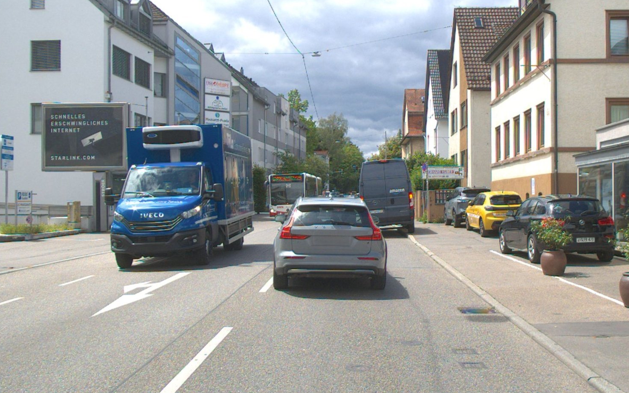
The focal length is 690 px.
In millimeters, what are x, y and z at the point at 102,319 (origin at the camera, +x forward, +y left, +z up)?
(8644, 2604, -1447)

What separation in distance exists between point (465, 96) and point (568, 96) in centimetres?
1839

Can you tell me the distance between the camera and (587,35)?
22.9m

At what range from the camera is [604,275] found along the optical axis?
1233 centimetres

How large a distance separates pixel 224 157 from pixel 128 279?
4913 millimetres

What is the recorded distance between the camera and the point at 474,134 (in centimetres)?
3889

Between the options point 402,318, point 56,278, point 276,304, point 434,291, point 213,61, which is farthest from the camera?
point 213,61

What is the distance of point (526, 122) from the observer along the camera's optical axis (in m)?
26.6

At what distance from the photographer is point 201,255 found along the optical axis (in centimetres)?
1567

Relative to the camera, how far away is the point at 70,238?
26.2 m

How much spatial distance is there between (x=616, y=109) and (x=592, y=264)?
10990mm

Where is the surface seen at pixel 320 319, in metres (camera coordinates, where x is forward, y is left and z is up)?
(8.67, -0.08, -1.47)

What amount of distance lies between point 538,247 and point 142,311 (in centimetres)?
889

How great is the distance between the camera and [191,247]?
49.4ft

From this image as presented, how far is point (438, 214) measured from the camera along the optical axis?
33.5 meters

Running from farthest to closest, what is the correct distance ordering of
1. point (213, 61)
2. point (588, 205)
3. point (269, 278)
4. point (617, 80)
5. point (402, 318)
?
point (213, 61) → point (617, 80) → point (588, 205) → point (269, 278) → point (402, 318)

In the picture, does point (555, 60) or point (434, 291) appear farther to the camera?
point (555, 60)

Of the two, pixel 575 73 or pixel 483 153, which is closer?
pixel 575 73

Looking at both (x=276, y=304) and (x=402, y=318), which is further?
(x=276, y=304)

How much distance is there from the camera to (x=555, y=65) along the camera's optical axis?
22.9 meters

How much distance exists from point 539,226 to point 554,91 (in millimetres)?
11393

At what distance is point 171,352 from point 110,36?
3406cm

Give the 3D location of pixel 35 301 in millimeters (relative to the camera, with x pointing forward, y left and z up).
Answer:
(10620, 4176, -1507)
